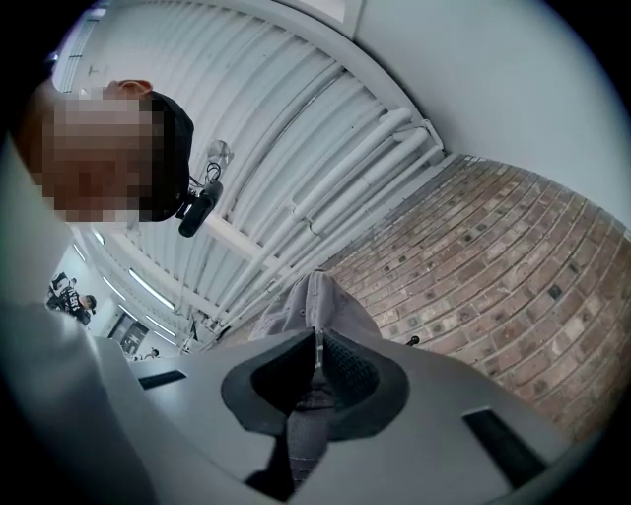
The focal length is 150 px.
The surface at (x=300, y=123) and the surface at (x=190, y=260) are 234.4 cm apart.
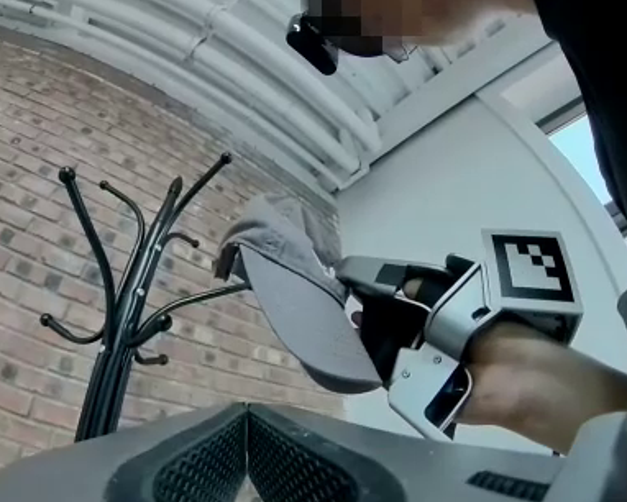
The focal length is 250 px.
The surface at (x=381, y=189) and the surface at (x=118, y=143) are 138.5 cm apart.
